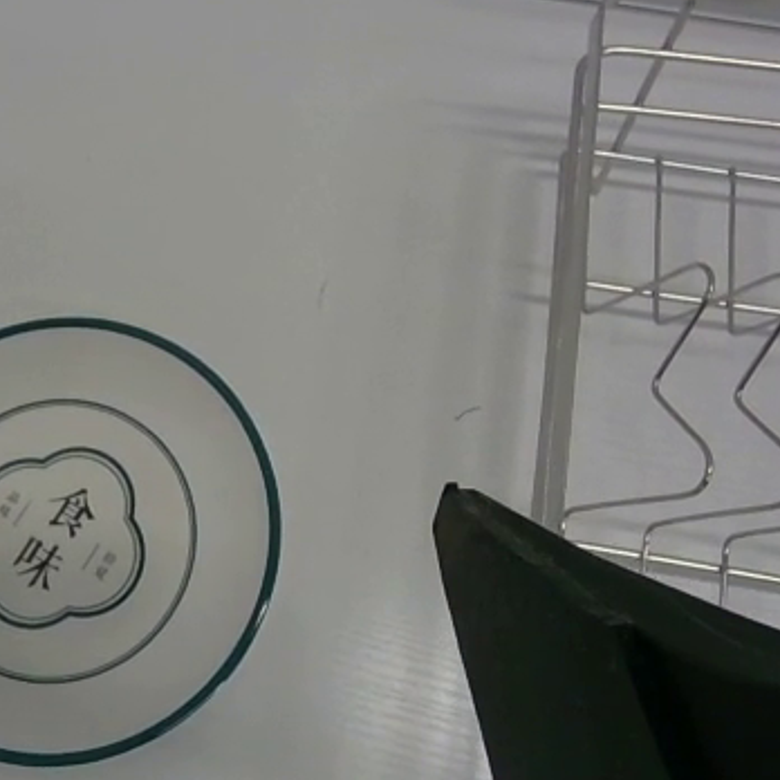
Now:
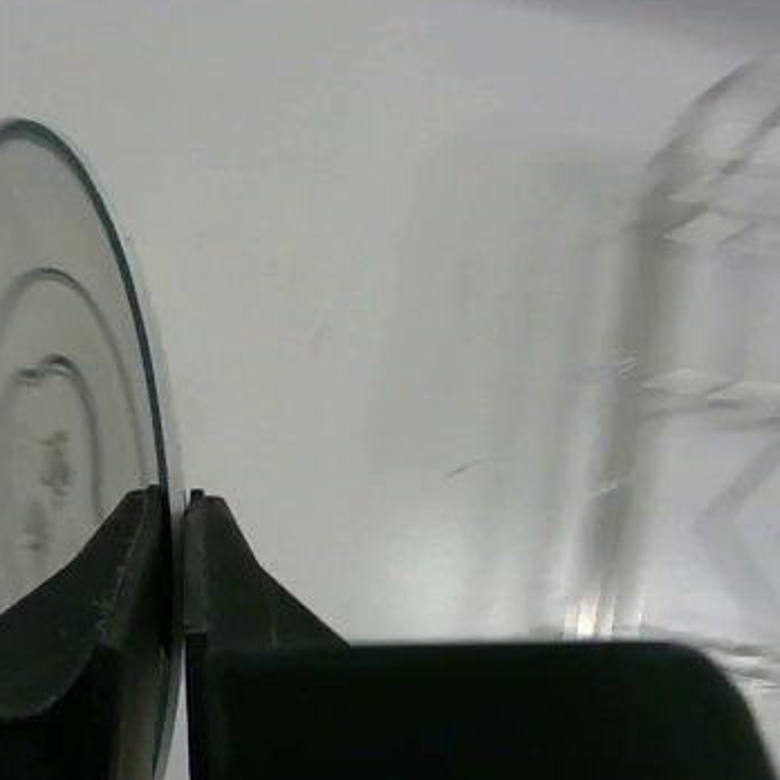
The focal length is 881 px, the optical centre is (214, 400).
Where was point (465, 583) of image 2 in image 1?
hidden
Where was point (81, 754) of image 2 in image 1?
on the gripper
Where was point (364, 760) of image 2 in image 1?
on the gripper
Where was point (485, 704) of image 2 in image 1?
on the gripper
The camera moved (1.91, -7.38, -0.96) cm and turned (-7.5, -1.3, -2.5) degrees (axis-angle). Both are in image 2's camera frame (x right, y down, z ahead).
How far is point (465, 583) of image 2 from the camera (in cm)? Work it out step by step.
Same point in image 1: hidden, so can't triangulate
Depth ~ 37.3 cm
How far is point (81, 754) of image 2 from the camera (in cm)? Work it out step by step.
Same point in image 1: it moves with the camera, so can't triangulate
Depth ~ 6.2 cm
